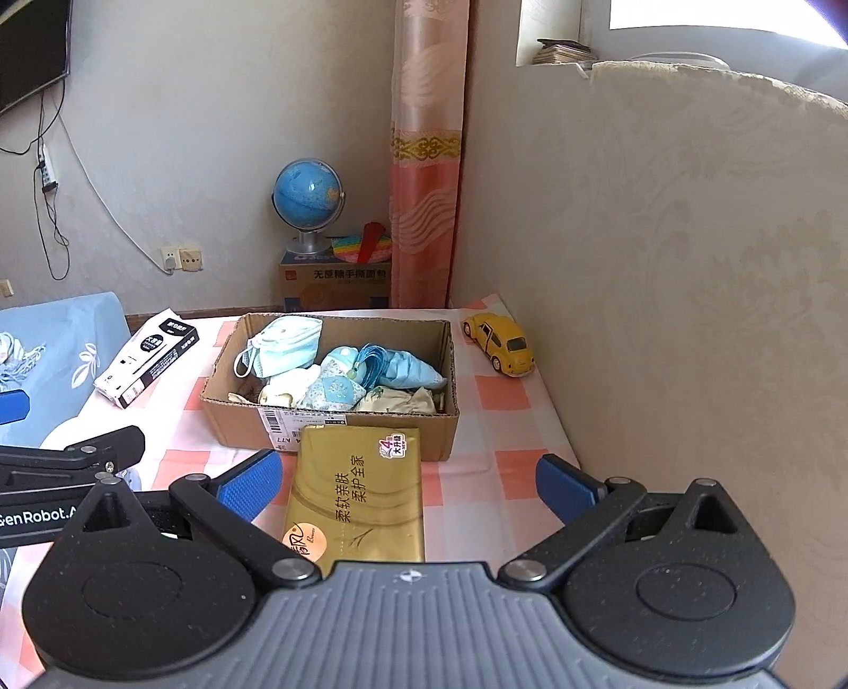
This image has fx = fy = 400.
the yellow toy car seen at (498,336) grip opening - 5.2 centimeters.
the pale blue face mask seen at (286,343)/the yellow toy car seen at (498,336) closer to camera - The pale blue face mask.
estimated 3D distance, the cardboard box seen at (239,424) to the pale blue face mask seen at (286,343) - 9.0 centimeters.
